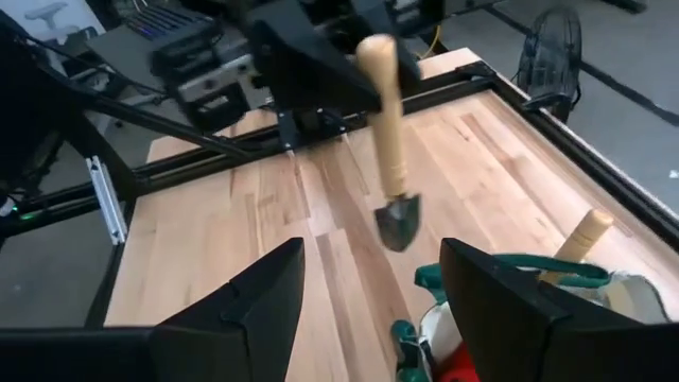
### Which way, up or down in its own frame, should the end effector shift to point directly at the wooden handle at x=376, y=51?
Go up.

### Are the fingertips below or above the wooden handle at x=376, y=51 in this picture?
In the picture, the fingertips are below the wooden handle at x=376, y=51.

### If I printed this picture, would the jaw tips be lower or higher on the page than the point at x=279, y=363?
The jaw tips are higher in the picture.

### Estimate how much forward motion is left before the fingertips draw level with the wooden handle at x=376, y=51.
0.062 m more.

